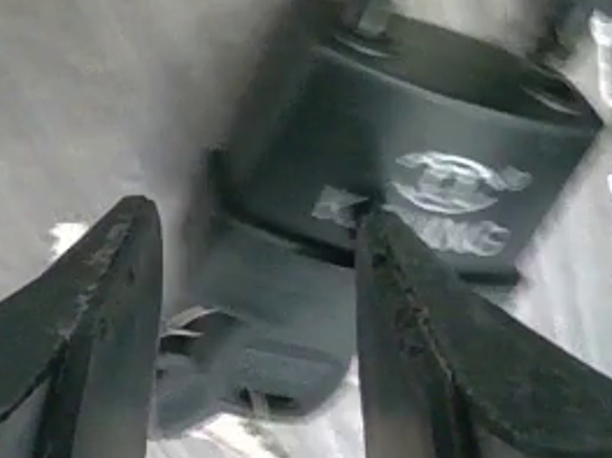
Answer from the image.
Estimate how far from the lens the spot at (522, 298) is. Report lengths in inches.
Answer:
Around 8.6 in.
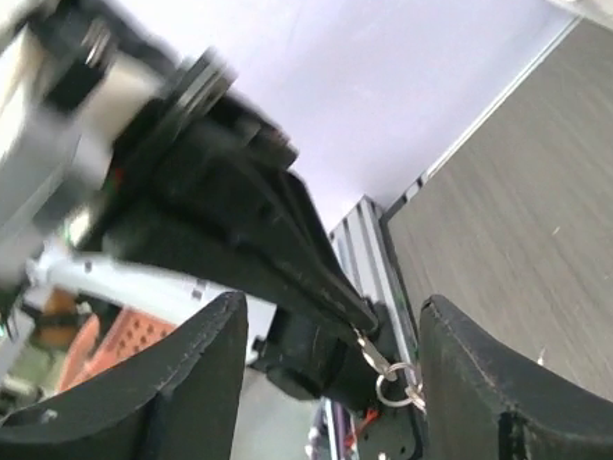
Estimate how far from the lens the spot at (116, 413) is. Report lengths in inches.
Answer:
Around 2.9 in.
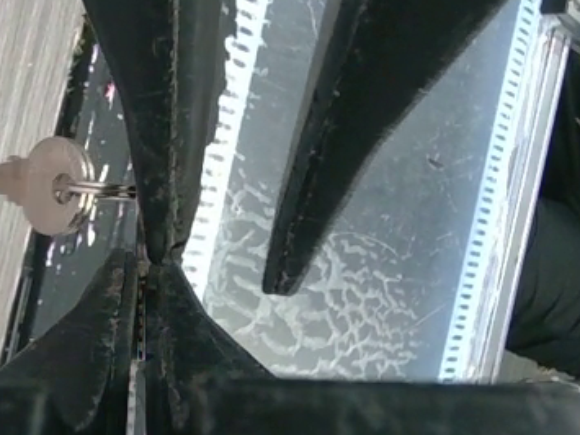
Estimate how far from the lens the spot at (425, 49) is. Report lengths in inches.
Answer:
Around 3.2 in.
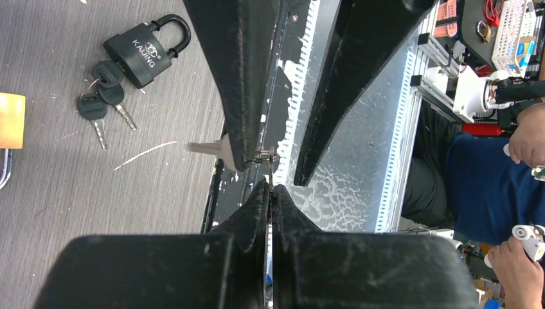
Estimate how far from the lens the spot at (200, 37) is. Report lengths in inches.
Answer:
Around 2.8 in.
